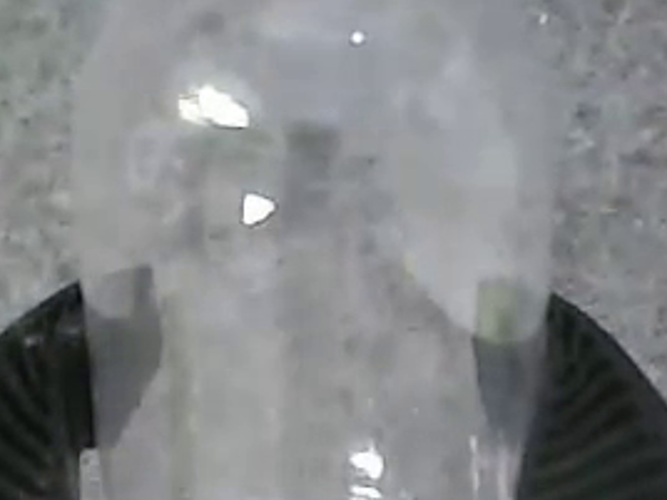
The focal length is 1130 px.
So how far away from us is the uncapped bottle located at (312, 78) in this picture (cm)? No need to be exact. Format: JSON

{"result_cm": 12}

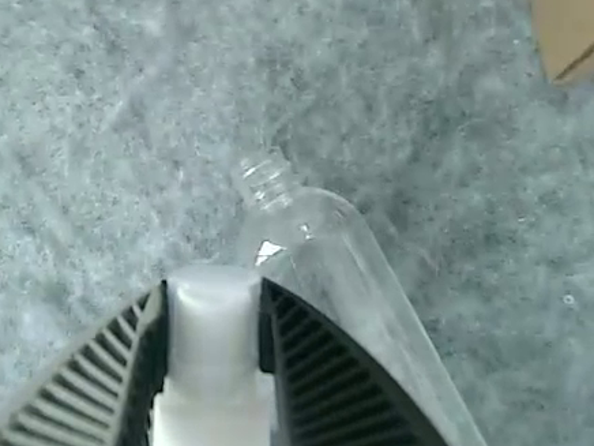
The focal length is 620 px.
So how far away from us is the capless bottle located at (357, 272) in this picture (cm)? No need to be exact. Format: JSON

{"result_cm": 21}

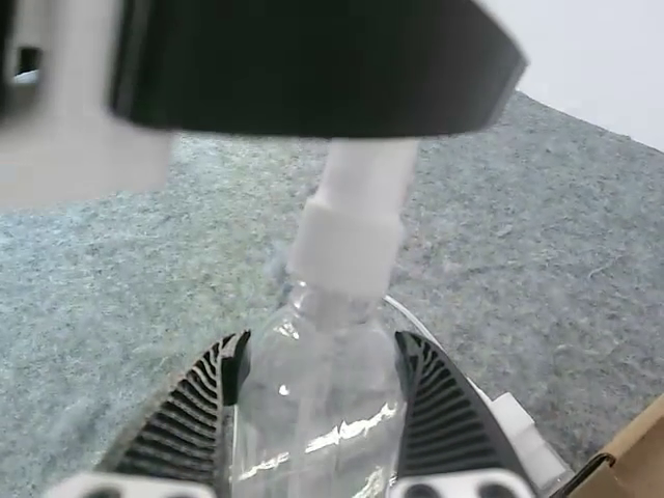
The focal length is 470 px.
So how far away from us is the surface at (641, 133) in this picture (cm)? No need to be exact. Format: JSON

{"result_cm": 38}

